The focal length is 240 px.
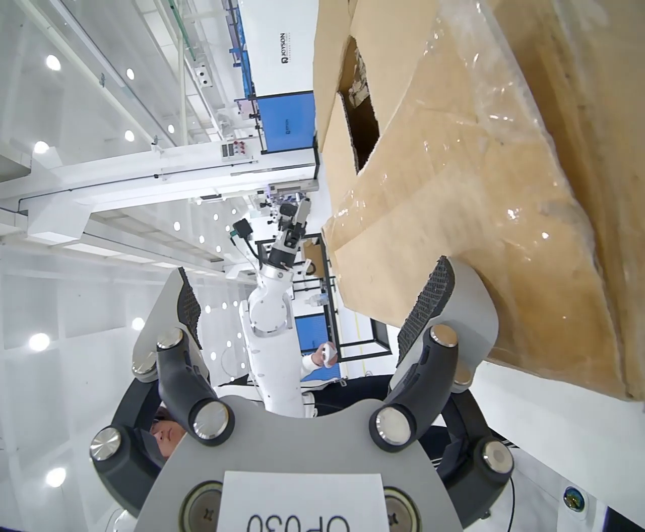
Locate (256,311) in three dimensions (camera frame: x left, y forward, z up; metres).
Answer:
(0.114, 0.494, -0.110)

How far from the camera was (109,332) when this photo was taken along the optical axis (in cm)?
418.9

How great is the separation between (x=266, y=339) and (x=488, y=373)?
1.277ft

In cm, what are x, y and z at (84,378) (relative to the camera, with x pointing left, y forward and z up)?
(362.3, 362.9, -193.4)

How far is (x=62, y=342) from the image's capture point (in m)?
3.398

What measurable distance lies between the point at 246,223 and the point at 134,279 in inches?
220.53

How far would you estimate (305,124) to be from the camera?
149.30 inches

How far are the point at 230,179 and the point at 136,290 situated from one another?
10.883ft

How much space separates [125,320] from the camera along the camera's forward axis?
179.20 inches

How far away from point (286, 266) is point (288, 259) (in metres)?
0.015

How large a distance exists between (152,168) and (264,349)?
3.804 meters

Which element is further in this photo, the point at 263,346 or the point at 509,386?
the point at 263,346

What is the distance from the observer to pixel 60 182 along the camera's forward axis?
3.161 m

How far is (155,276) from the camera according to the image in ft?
17.664

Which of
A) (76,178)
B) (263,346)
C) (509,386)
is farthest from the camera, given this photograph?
(76,178)

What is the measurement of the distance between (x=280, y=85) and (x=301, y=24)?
781 mm

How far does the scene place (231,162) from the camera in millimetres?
3431

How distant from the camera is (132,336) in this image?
4.635m

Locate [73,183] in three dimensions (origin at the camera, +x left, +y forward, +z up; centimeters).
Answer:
(333.3, 320.0, 103.3)

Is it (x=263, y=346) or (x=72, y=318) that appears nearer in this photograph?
(x=263, y=346)

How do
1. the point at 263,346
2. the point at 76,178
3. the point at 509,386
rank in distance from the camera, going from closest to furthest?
the point at 509,386 → the point at 263,346 → the point at 76,178

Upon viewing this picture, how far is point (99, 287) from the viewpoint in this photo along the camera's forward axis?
4124 mm
